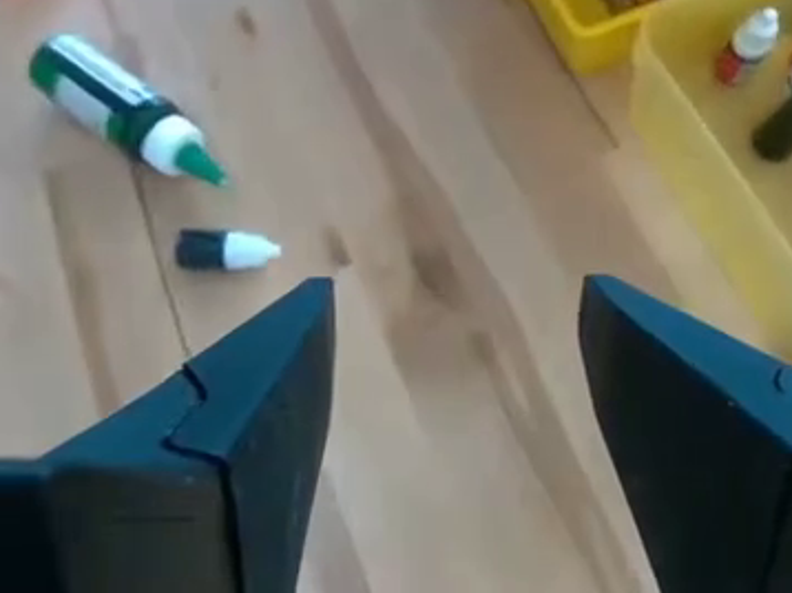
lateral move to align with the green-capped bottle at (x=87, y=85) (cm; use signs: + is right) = -16.6
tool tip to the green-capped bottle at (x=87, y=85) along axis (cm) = 24.9
